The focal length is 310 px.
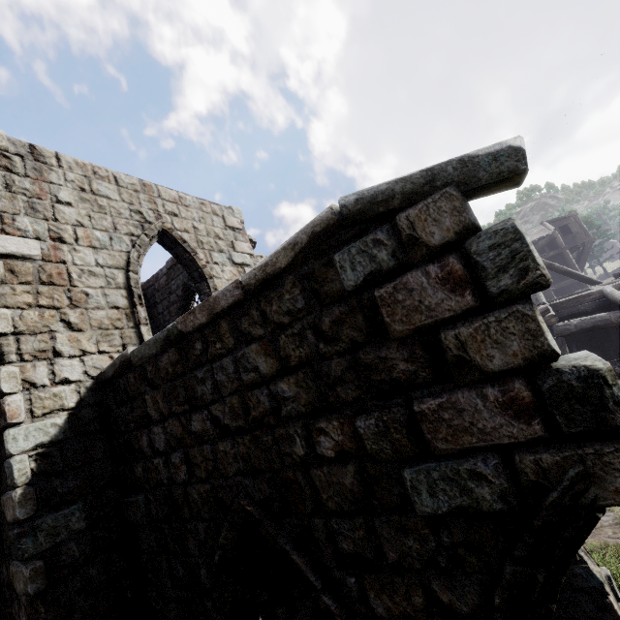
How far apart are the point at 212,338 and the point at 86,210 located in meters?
4.74

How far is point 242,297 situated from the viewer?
3.15 meters

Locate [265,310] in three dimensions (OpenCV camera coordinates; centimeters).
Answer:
(-43, 0, 303)

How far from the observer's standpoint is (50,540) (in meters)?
3.99

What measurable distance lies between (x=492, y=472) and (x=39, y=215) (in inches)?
286

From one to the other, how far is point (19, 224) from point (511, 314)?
22.8 ft

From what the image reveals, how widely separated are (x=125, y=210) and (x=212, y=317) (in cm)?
496

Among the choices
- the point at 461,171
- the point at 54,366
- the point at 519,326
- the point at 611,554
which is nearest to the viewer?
the point at 519,326

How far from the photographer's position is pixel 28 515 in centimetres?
391

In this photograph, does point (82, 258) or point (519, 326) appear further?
point (82, 258)

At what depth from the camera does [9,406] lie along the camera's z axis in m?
4.14

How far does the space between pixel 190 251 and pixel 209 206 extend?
199cm

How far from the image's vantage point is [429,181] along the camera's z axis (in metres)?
2.12

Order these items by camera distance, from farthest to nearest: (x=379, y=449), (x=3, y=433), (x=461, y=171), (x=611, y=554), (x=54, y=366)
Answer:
(x=611, y=554) > (x=54, y=366) > (x=3, y=433) > (x=379, y=449) > (x=461, y=171)

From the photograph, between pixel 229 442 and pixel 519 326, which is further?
pixel 229 442

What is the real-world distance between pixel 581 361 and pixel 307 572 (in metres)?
2.70

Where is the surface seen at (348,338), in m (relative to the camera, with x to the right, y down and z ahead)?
(0.31, 0.23, 2.53)

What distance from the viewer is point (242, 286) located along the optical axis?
3162 millimetres

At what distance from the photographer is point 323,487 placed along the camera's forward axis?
2.70 metres

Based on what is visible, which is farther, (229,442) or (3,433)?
(3,433)

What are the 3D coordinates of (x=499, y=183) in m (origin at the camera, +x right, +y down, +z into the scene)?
(1.19, -0.79, 1.95)

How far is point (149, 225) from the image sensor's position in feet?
23.2

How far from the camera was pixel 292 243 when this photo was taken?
2781 mm
